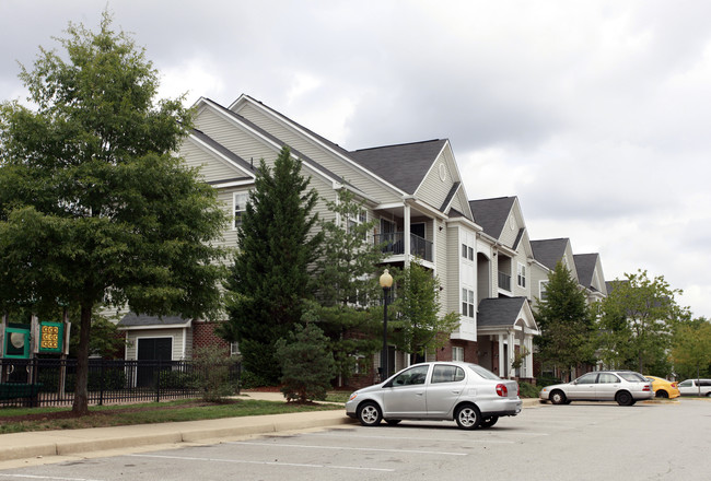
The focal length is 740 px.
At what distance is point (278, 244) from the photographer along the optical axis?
93.2ft

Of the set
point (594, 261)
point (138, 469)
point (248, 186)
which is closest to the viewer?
point (138, 469)

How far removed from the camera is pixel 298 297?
27938 millimetres

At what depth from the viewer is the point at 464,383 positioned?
16.3m

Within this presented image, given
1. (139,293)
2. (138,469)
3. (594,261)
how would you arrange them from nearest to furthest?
(138,469)
(139,293)
(594,261)

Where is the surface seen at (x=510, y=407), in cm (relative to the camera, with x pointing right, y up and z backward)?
(340, -366, -1619)

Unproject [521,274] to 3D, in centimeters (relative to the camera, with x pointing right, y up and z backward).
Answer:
(1162, -242, -5172)

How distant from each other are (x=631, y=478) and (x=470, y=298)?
3156 cm

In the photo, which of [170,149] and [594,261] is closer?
[170,149]

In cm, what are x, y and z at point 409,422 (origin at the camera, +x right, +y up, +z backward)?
(135, -454, -1838)

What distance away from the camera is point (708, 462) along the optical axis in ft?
36.2

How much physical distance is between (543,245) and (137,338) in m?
39.4

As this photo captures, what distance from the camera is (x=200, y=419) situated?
54.7 ft

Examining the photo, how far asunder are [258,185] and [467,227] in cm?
1480

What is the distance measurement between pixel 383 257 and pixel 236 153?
10.6 m

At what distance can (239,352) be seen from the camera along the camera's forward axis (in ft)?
106

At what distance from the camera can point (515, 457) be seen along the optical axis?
446 inches

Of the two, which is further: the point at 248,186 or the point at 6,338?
the point at 248,186

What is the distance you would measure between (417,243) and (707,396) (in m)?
28.7

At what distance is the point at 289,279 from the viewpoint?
92.1 feet

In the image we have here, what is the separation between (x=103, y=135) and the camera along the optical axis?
16.1 m

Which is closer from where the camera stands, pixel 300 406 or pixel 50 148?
pixel 50 148

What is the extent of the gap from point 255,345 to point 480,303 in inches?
774
